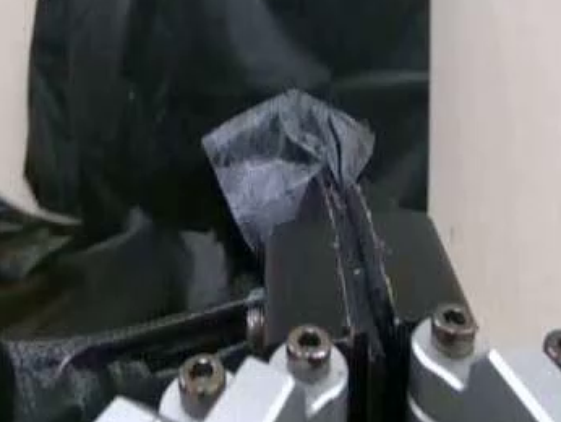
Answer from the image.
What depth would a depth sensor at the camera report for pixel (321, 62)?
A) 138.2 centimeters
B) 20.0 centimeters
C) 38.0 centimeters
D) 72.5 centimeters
C) 38.0 centimeters
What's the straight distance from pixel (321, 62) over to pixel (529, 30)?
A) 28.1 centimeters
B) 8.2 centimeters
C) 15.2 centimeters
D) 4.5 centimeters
C) 15.2 centimeters
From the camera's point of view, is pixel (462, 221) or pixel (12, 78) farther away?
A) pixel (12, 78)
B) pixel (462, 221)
A) pixel (12, 78)
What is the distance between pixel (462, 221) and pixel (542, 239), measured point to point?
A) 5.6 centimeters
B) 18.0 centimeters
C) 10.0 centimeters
A) 5.6 centimeters
